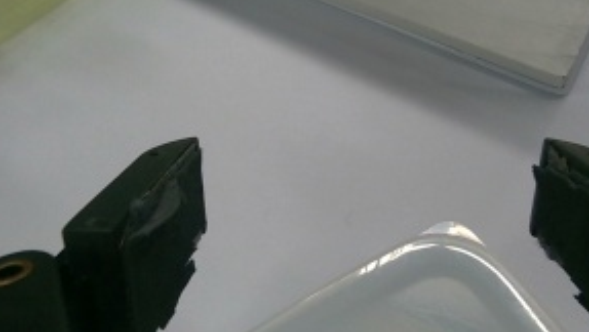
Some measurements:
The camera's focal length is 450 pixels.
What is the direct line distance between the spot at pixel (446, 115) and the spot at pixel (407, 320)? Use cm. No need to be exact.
12

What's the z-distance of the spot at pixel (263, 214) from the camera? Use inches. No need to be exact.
10

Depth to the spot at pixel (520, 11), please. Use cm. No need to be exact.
26

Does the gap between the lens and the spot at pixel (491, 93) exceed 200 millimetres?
yep

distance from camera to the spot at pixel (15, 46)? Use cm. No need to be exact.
37

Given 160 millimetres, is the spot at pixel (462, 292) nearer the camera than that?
nope

